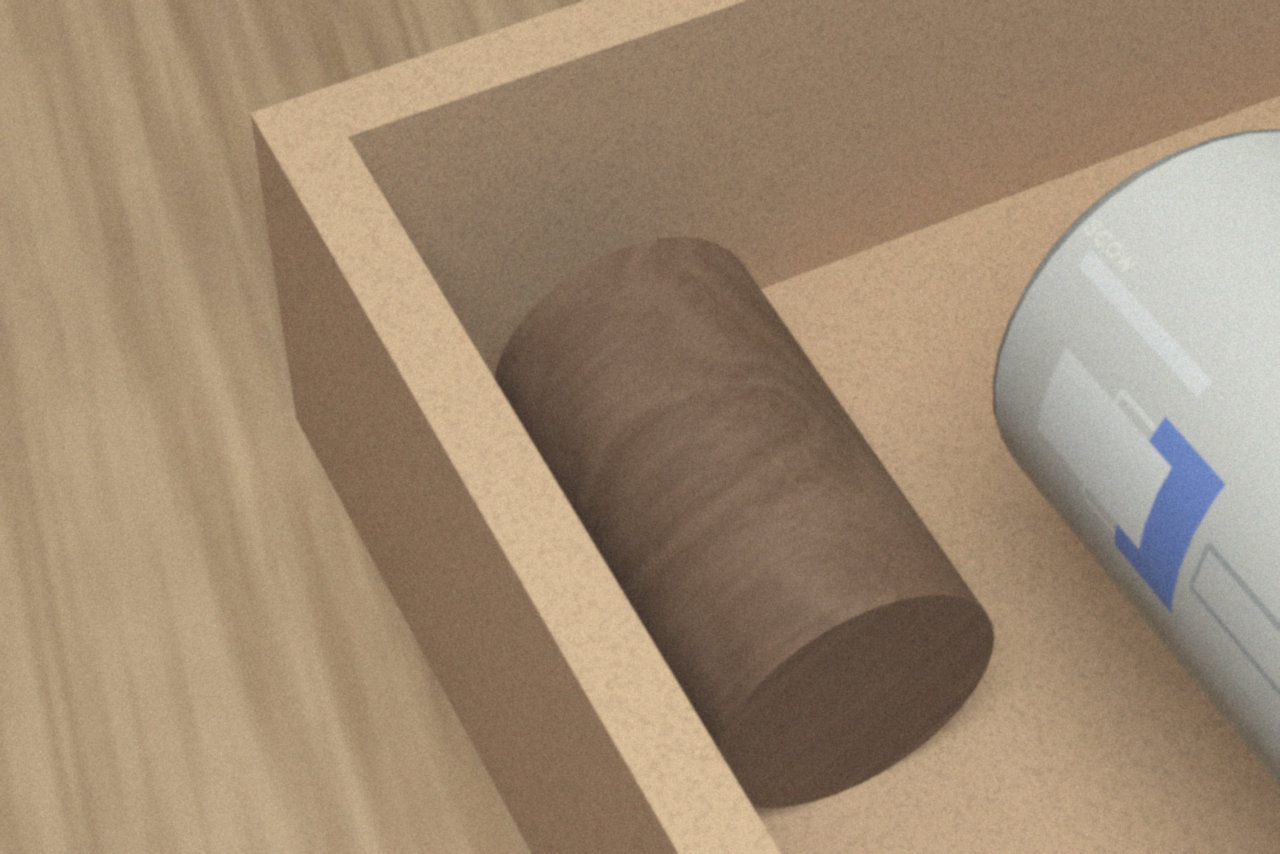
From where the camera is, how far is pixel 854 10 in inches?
19.06

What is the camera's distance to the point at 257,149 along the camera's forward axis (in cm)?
45.9

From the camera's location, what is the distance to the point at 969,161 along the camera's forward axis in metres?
0.529

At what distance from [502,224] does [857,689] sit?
10.2cm

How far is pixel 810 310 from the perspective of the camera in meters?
0.524

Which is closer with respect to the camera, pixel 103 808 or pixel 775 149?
pixel 103 808

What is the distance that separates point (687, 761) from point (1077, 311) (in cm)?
8.4

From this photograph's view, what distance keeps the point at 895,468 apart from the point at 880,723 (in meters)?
0.065

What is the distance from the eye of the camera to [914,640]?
0.436m

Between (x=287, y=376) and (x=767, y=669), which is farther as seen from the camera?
(x=287, y=376)

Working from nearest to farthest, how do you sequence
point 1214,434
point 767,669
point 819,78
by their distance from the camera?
1. point 1214,434
2. point 767,669
3. point 819,78

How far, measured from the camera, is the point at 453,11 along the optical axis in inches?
22.80

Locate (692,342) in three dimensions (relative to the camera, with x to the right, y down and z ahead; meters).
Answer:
(0.008, -0.013, 0.456)

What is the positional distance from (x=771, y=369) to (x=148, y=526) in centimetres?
11.6

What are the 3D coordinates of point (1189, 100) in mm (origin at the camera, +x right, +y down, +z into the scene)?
(103, -61, 546)

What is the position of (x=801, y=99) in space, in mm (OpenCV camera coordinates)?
(27, -56, 494)

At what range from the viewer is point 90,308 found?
53.0 centimetres

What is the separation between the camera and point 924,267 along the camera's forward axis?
0.531 m

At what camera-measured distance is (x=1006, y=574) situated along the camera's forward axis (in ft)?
1.597

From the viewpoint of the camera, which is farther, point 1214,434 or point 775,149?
point 775,149

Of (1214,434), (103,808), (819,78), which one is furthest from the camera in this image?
(819,78)

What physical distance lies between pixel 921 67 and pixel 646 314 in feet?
0.256

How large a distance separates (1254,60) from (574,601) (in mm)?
217
